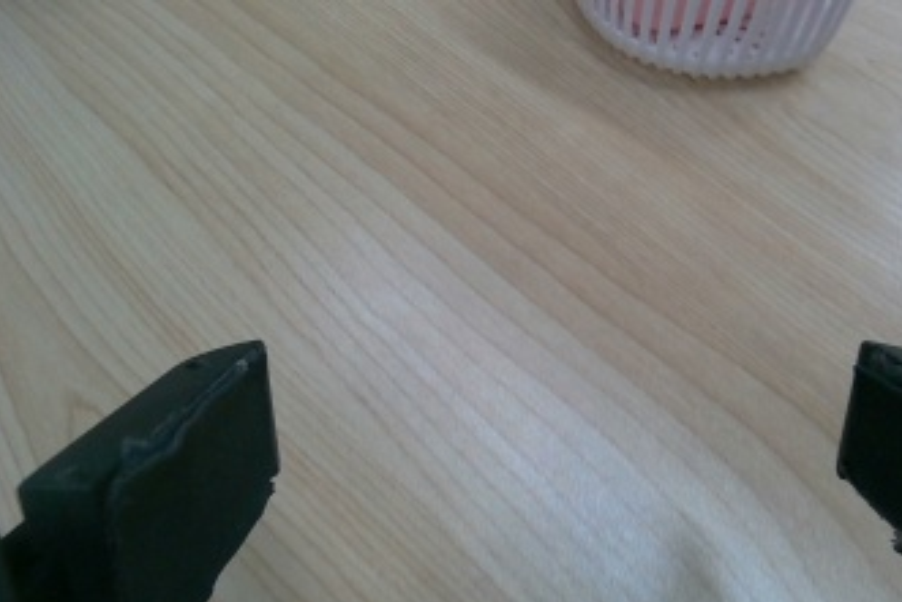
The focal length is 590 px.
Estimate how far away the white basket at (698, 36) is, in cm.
20.4
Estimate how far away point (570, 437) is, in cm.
15.0
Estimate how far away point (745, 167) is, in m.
0.196
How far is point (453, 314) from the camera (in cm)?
16.9
